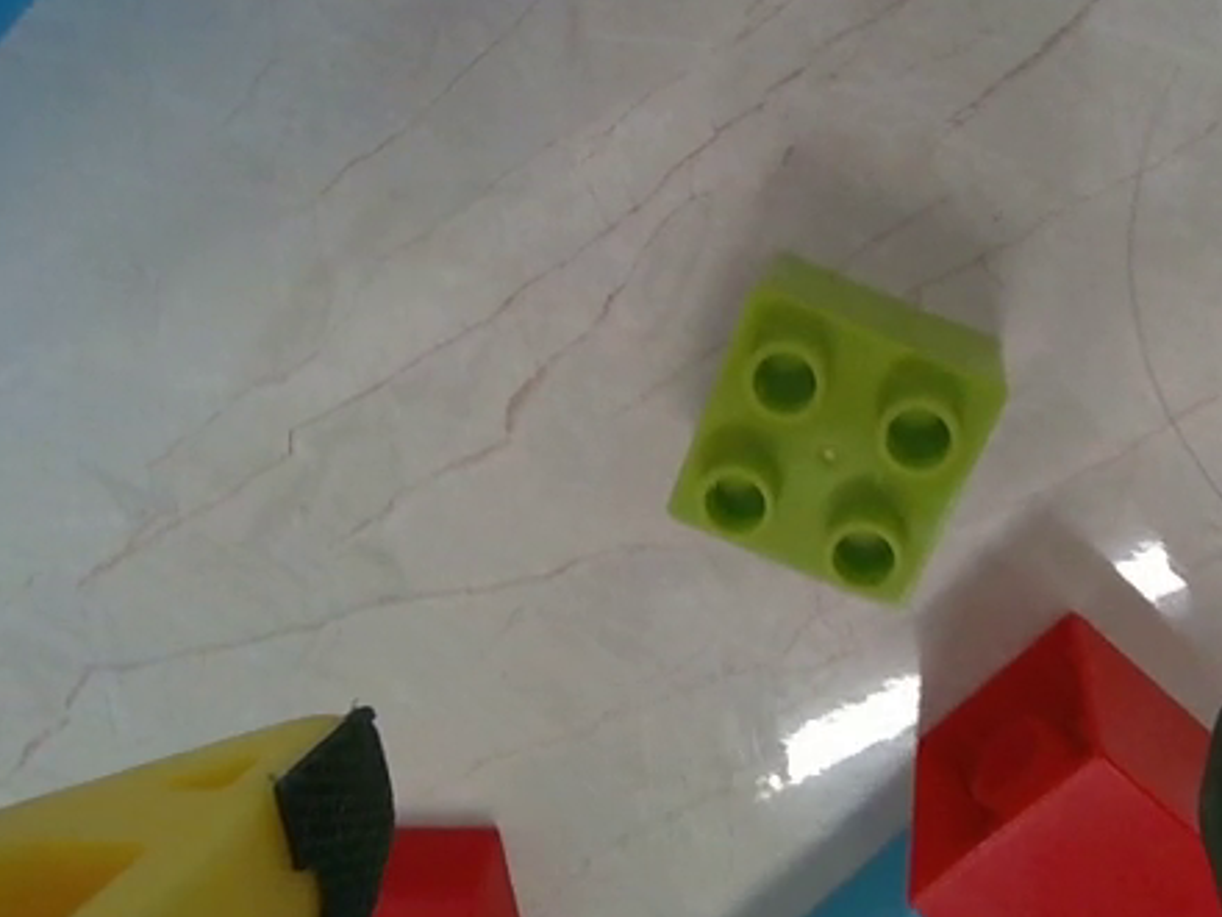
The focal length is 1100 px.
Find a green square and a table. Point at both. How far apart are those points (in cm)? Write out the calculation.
Green square: at (840, 429), depth ~ 12.6 cm
Table: at (456, 104), depth ~ 14.2 cm
Gap in the image plane ~ 6.4 cm
Depth gap = 14.2 - 12.6 = 1.6 cm
Straight-line distance = sqrt(gap in the image plane**2 + depth gap**2) = sqrt(6.4**2 + 1.6**2) = 6.6 cm
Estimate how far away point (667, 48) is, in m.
0.136
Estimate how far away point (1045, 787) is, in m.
0.124
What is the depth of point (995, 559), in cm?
14.9
